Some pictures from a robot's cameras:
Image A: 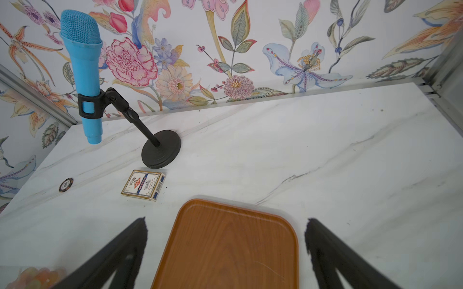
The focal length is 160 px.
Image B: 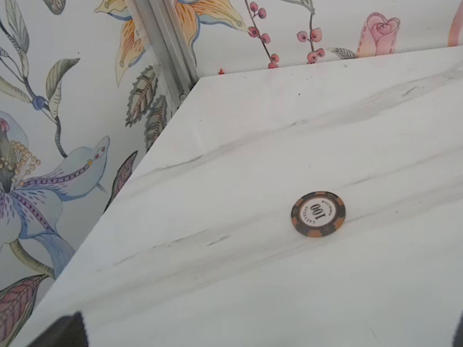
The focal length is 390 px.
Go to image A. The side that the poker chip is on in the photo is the left.
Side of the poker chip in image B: right.
